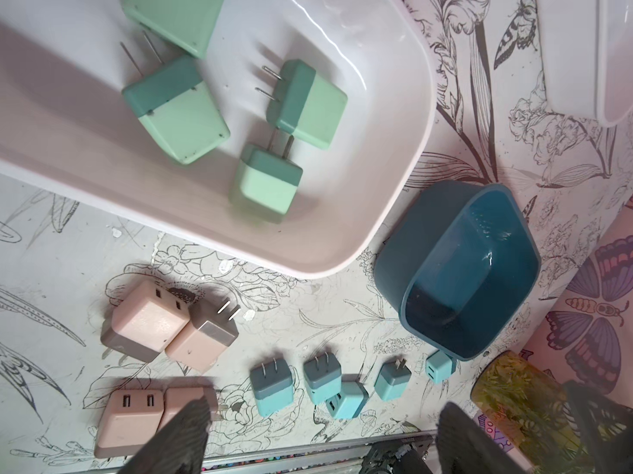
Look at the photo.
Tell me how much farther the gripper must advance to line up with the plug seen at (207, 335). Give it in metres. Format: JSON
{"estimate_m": 0.121}
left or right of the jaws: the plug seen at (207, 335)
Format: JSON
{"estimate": "left"}
